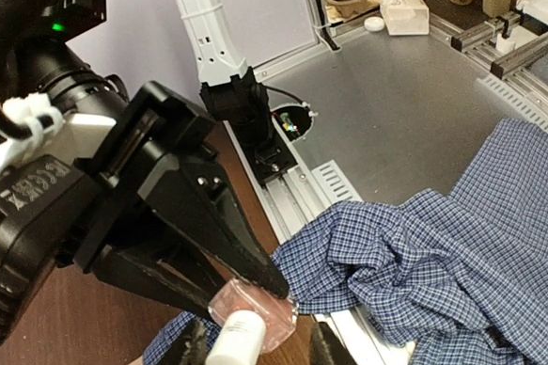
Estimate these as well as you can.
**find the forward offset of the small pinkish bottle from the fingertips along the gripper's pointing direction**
Approx. 1.2 centimetres.

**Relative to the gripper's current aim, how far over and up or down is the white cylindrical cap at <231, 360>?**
I'd say 0.8 centimetres left and 0.2 centimetres down.

